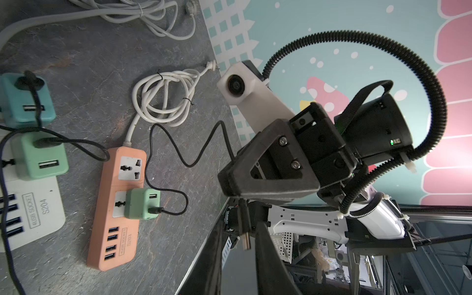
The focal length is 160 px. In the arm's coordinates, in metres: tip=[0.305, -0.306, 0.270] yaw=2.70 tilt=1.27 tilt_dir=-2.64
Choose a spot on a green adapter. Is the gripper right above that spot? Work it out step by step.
Green adapter: at (143, 199)
Spot straight below the gripper: (58, 228)
Error right in the image ≈ 0.057 m
Error up in the image ≈ 0.034 m
Image right, in the arm's axes = (cos(yaw), sin(yaw)) = (cos(2.70), sin(2.70)) = (-0.904, 0.427)
Image up, in the arm's axes = (-sin(yaw), cos(yaw)) = (-0.427, -0.904)
Move = error right × image right + error up × image up = 0.057 × (-0.904, 0.427) + 0.034 × (-0.427, -0.904) = (-0.066, -0.006) m
Goal = tip + move = (0.305, -0.306) + (-0.066, -0.006) = (0.239, -0.312) m
Distance to move = √((-0.066)² + (-0.006)²) = 0.066 m
Lined up (within 0.02 m)? 0.066 ≥ 0.02, so no
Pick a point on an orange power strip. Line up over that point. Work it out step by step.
Orange power strip: at (113, 239)
Spot straight below the gripper: (58, 228)
Error right in the image ≈ 0.054 m
Error up in the image ≈ -0.014 m
Image right, in the arm's axes = (cos(yaw), sin(yaw)) = (cos(2.70), sin(2.70)) = (-0.904, 0.427)
Image up, in the arm's axes = (-sin(yaw), cos(yaw)) = (-0.427, -0.904)
Move = error right × image right + error up × image up = 0.054 × (-0.904, 0.427) + (-0.014) × (-0.427, -0.904) = (-0.043, 0.036) m
Goal = tip + move = (0.305, -0.306) + (-0.043, 0.036) = (0.262, -0.270) m
Distance to move = √((-0.043)² + 0.036²) = 0.056 m
Lined up already (within 0.02 m)? 0.056 ≥ 0.02, so no
